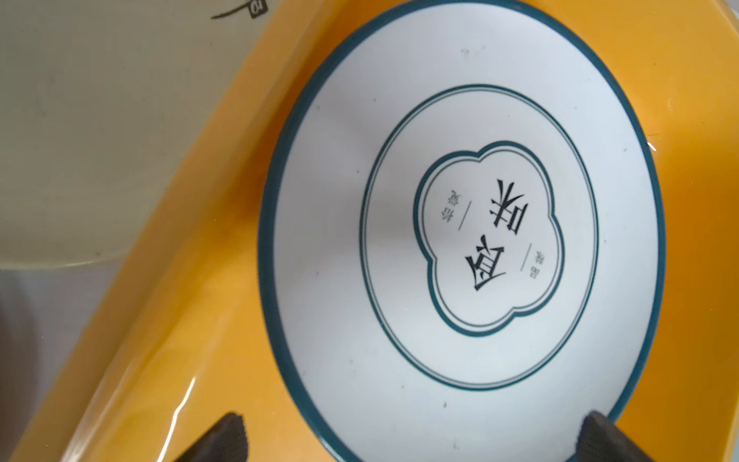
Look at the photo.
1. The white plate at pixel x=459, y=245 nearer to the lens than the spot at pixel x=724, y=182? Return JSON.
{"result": true}
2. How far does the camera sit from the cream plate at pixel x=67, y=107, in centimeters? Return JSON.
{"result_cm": 14.1}
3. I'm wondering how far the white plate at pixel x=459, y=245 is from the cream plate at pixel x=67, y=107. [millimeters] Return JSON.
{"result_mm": 151}
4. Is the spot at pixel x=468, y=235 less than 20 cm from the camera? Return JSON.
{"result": true}
